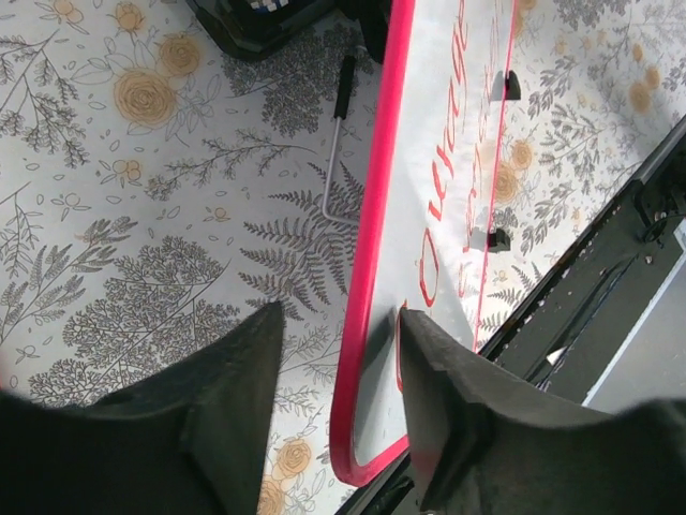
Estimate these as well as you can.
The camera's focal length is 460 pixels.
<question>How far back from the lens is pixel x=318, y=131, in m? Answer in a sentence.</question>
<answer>The range from the camera to pixel x=318, y=131 is 0.374 metres.</answer>
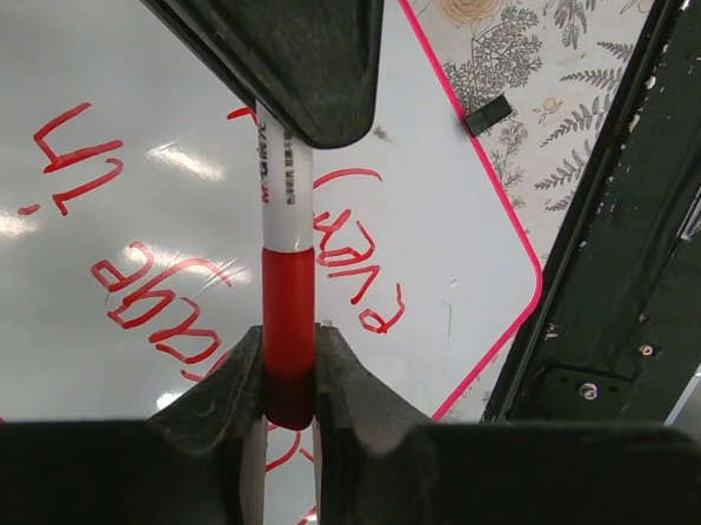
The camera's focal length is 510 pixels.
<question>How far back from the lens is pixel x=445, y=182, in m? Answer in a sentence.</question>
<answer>The range from the camera to pixel x=445, y=182 is 0.318 metres.</answer>
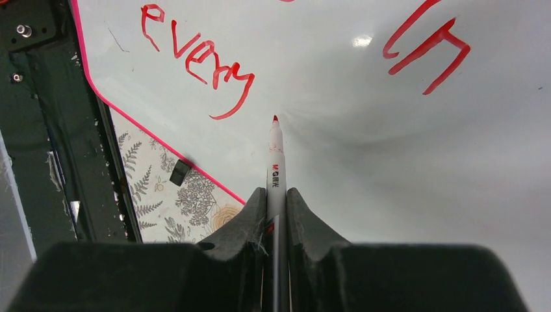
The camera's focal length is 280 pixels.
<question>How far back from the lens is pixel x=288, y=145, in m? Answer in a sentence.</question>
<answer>The range from the camera to pixel x=288, y=145 is 0.208 metres.</answer>
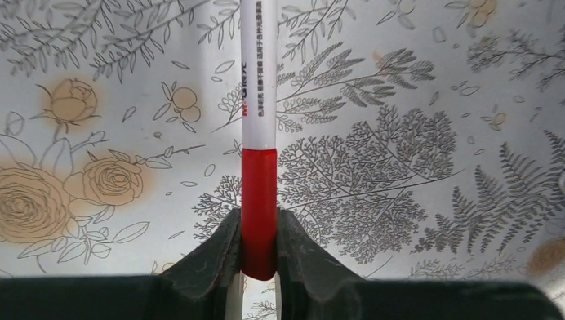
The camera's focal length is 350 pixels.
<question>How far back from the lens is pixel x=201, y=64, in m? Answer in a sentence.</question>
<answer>The range from the camera to pixel x=201, y=64 is 0.147 metres.</answer>
